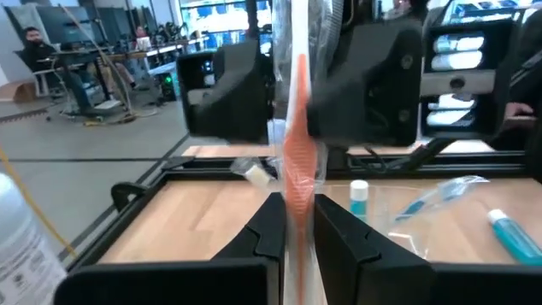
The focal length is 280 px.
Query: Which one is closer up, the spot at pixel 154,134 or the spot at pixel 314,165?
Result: The nearer one is the spot at pixel 314,165.
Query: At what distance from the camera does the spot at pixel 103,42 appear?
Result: That's 399.0 cm.
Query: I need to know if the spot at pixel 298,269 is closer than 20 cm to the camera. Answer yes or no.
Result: Yes
